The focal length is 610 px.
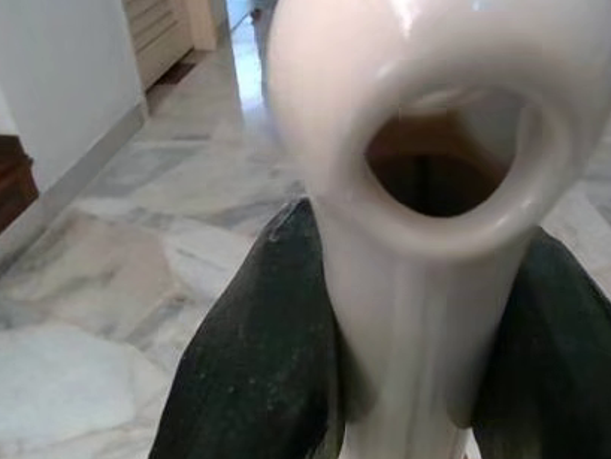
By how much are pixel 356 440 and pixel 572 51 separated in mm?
57

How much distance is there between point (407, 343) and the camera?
6.6cm

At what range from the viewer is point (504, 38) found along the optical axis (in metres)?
0.068

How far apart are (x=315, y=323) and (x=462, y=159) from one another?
0.079 feet

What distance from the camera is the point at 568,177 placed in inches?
2.63

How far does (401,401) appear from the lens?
75 mm

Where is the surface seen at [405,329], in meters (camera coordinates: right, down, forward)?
(0.011, 0.010, 0.064)

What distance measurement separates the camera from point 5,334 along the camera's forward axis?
1143 mm

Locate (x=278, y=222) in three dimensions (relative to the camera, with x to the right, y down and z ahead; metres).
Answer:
(-0.004, -0.001, 0.096)

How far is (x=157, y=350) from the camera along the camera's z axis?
3.548 ft

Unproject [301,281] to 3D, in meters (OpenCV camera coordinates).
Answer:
(0.000, 0.006, 0.071)

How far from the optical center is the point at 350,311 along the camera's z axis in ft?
0.215

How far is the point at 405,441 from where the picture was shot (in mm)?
82

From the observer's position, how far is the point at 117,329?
1129 millimetres
